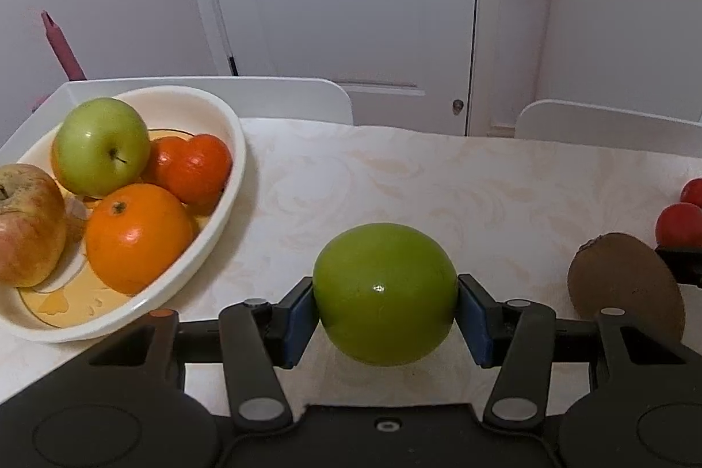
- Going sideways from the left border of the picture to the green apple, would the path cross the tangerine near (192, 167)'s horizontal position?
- Yes.
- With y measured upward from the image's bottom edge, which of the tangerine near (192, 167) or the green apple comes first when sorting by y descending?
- The tangerine.
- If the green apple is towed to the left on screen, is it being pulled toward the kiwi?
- No.
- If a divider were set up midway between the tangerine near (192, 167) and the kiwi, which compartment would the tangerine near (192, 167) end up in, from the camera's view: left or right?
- Left.
